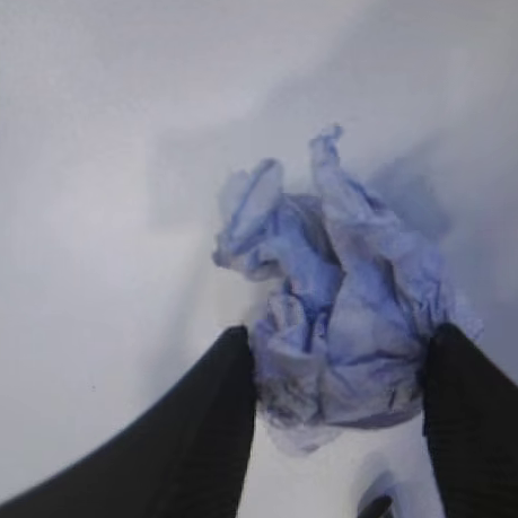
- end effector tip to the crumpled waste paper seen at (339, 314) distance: 13 mm.
